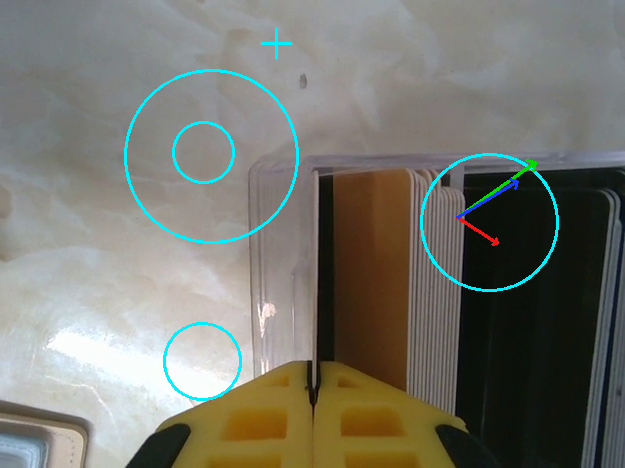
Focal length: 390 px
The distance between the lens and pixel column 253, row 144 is thirteen centimetres.
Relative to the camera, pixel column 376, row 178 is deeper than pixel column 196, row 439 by three centimetres.
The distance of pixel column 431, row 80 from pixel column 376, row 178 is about six centimetres.
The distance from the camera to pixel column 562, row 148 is thirteen centimetres.
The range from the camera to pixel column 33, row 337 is fourteen centimetres.
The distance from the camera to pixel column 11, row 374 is fourteen centimetres.
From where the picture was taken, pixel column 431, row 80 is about thirteen centimetres away.
